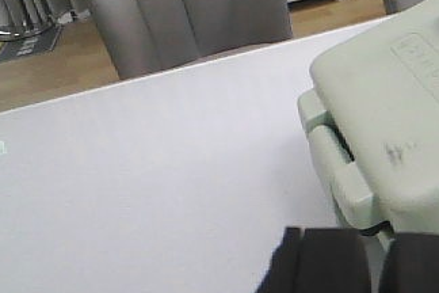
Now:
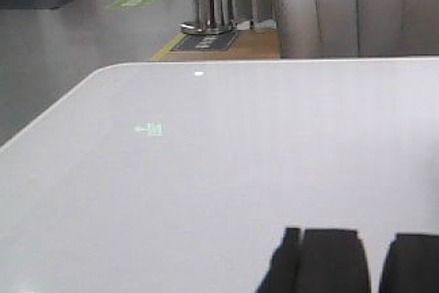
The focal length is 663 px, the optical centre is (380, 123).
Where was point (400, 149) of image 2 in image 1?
[247, 163]
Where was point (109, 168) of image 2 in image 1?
out of view
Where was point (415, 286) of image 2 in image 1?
on the gripper
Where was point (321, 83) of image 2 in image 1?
[156, 104]
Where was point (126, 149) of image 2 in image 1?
out of view
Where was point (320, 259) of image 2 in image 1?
on the gripper
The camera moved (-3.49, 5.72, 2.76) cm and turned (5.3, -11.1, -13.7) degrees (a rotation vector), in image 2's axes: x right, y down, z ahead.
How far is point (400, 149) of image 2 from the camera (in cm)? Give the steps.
In image 1: (247, 163)
Lens distortion: small
Corrected for the turn = (247, 163) rotated by (-5.3, 11.1, 13.7) degrees = (363, 206)
Disparity in y = 206 - 149 = 57 px
Pixels from centre = 206 - 123 = 83 px
Depth = (focal length · move down - pixels from centre · move ahead) / disparity = (663 · 5.72 - 83 · 2.76) / 57 = (3792.36 - 229.08) / 57 = 3563.28 / 57 = 62.5 cm
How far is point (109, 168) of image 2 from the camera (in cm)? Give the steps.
In image 1: out of view, so can't triangulate
Depth ≈ 59.1 cm
